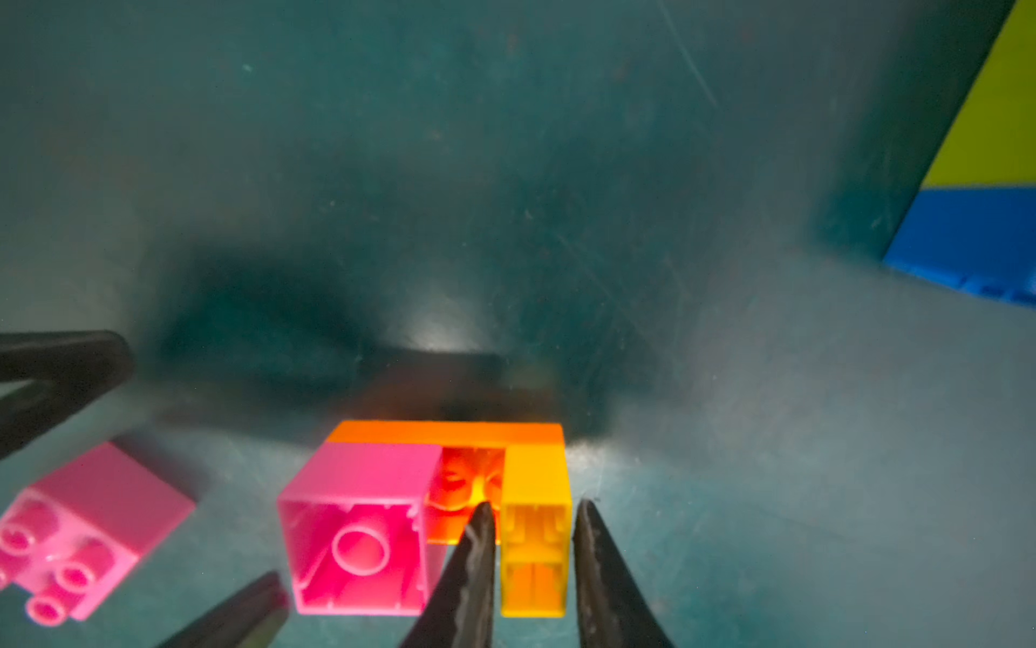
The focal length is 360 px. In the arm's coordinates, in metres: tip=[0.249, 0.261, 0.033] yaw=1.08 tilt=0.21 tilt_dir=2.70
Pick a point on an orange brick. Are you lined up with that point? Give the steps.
Orange brick: at (448, 432)
Where the gripper would land: (531, 523)
Offset right in the picture: about -0.023 m
Offset up in the picture: about 0.018 m
Picture right, in the arm's axes = (cos(yaw), sin(yaw)) = (cos(1.08), sin(1.08)) = (0.471, 0.882)
Picture up, in the arm's axes = (-sin(yaw), cos(yaw)) = (-0.882, 0.471)
Move = offset right * picture right + offset up * picture up = -0.023 * (0.471, 0.882) + 0.018 * (-0.882, 0.471) = (-0.027, -0.012) m
New position = tip + move = (0.249, 0.261) + (-0.027, -0.012) = (0.222, 0.249) m
Length of the move = sqrt((-0.027)^2 + (-0.012)^2) = 0.030 m
Lined up (within 0.02 m)? 0.030 >= 0.02, so no
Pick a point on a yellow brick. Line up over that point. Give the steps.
Yellow brick: at (534, 477)
Where the gripper would land: (531, 523)
Offset right in the picture: about 0.000 m
Offset up in the picture: about 0.016 m
Picture right, in the arm's axes = (cos(yaw), sin(yaw)) = (cos(1.08), sin(1.08)) = (0.471, 0.882)
Picture up, in the arm's axes = (-sin(yaw), cos(yaw)) = (-0.882, 0.471)
Move = offset right * picture right + offset up * picture up = 0.000 * (0.471, 0.882) + 0.016 * (-0.882, 0.471) = (-0.014, 0.008) m
New position = tip + move = (0.249, 0.261) + (-0.014, 0.008) = (0.235, 0.269) m
Length of the move = sqrt((-0.014)^2 + 0.008^2) = 0.016 m
Lined up before the move (within 0.02 m)? 0.016 < 0.02, so yes
